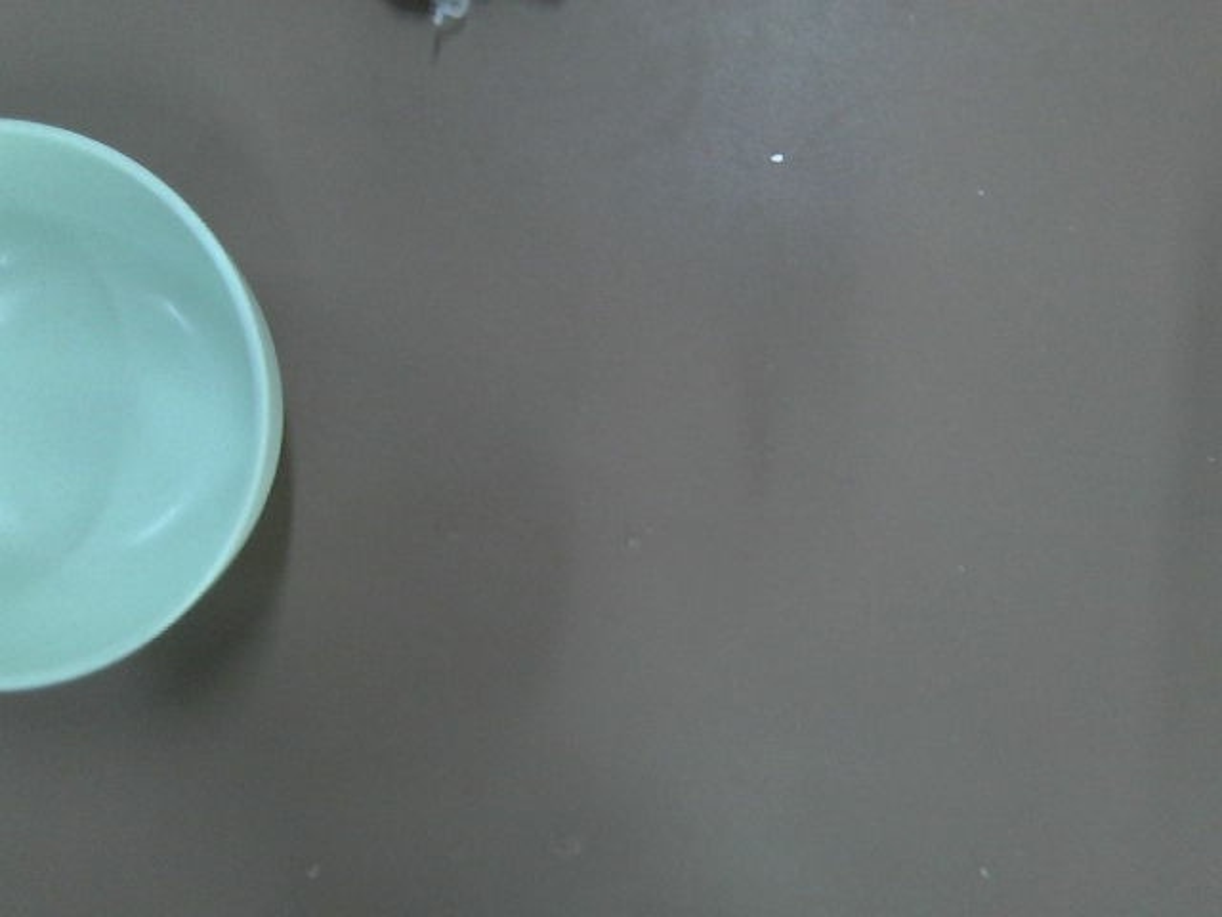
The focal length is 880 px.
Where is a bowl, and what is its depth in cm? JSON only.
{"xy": [142, 405], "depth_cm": 26.2}
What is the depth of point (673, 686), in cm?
26.6
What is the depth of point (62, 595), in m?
0.253
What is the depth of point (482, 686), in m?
0.266
